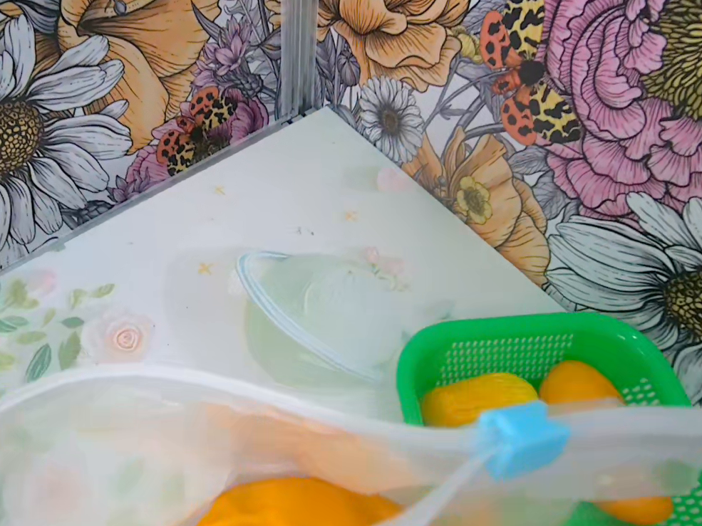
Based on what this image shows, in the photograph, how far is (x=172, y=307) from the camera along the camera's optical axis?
57.3 cm

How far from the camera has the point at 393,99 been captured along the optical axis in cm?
71.9

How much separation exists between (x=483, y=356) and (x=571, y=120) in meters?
0.248

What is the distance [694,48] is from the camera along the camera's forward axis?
0.448m

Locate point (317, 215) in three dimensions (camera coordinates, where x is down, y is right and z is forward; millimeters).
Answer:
(-60, -53, 690)

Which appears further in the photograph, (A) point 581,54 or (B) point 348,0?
(B) point 348,0

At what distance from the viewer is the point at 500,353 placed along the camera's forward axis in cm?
52.7

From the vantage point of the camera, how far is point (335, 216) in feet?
2.269

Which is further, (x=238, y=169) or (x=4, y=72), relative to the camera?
(x=238, y=169)

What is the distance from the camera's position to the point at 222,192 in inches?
27.23

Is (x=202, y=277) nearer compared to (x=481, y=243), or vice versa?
(x=202, y=277)

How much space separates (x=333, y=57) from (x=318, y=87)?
0.067 m

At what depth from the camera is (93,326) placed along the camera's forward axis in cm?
54.3

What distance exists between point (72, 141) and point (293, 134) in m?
0.329

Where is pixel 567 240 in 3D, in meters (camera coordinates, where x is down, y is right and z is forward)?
(-0.021, 0.252, 0.618)

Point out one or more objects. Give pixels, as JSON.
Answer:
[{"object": "mango", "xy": [265, 524]}, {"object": "blue slider", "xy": [518, 439]}]

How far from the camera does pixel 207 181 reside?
2.298ft

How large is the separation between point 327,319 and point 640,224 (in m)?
0.343
